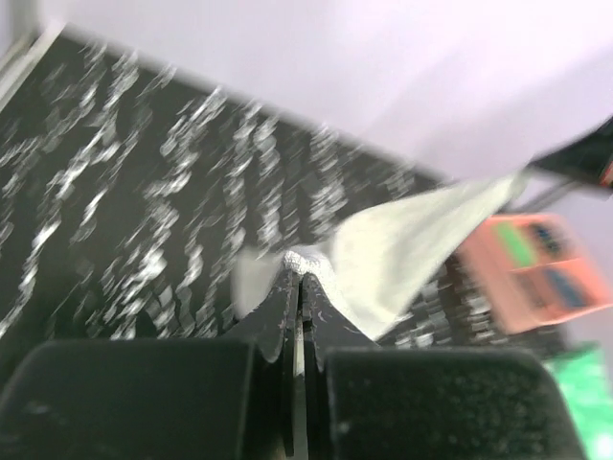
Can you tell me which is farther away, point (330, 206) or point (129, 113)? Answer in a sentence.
The farther one is point (330, 206).

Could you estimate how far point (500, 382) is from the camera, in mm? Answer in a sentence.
The depth is 32 mm.

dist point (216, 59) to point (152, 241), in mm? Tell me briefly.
Estimated: 382 mm.

